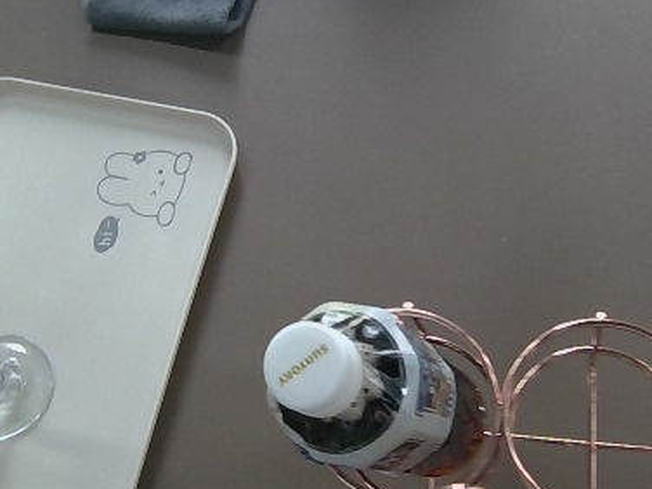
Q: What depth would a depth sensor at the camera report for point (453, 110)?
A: 60.4 centimetres
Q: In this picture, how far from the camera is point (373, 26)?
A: 63.9 centimetres
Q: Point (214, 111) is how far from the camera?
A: 62.3 centimetres
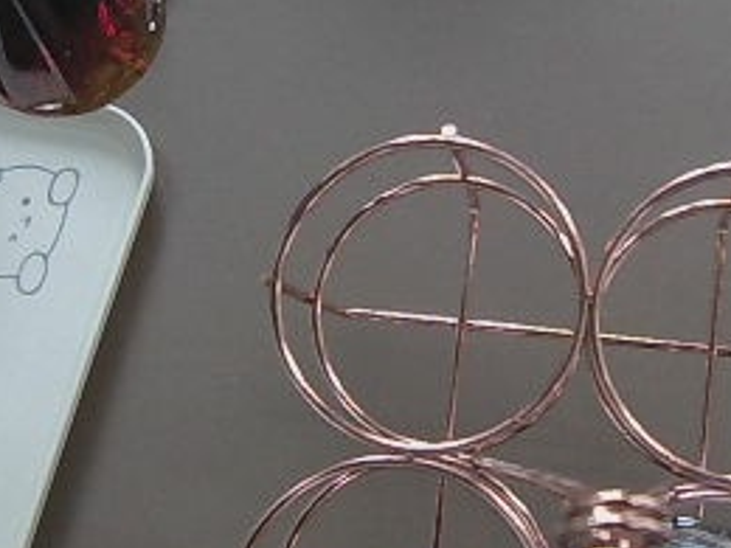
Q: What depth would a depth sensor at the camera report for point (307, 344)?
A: 54.6 centimetres
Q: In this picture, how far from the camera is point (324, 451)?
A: 53.0 centimetres
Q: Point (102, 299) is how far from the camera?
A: 55.5 centimetres
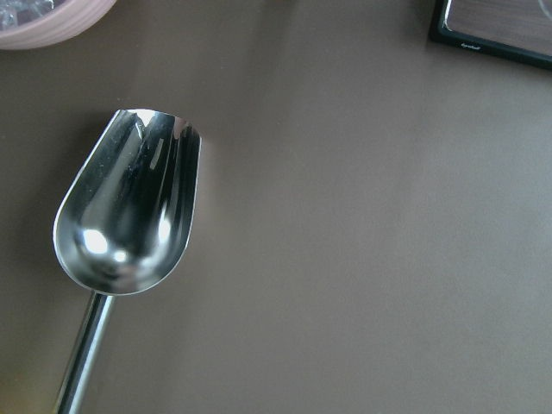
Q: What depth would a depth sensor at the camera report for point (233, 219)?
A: 33.8 centimetres
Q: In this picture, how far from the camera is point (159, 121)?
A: 32.4 centimetres
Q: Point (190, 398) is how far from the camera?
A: 34.2 centimetres
